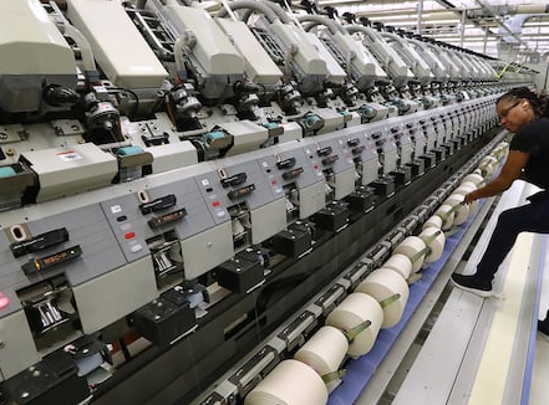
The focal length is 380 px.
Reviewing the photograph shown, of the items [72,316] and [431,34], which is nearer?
[72,316]

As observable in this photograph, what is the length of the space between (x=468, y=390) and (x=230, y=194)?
1.65 metres

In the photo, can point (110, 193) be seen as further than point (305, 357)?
No

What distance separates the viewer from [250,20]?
343 cm

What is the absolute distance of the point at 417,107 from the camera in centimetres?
439

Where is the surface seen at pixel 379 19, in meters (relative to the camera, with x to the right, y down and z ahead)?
(4.85, -8.51, 17.43)

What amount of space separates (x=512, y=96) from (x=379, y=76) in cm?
123

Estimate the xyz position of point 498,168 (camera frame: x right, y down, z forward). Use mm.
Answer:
(3698, -566, 6151)

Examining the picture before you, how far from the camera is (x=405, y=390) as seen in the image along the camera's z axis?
203cm

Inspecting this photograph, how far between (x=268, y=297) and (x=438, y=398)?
3.42 feet

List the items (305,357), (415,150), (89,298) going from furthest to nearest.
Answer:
(415,150), (305,357), (89,298)

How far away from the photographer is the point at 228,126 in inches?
81.7

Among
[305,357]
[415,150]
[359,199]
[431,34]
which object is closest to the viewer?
[305,357]

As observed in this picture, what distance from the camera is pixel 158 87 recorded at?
1.79 m

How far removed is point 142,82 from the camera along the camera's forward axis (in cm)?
170

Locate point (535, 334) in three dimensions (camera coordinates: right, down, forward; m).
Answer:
(1.74, 0.88, 2.48)

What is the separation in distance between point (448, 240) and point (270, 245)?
2192mm

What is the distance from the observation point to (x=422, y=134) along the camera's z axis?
414cm

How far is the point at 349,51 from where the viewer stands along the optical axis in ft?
11.1

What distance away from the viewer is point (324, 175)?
2.63m

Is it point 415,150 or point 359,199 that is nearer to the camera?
point 359,199

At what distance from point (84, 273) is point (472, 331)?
234 cm

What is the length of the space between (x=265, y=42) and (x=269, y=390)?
7.96 feet
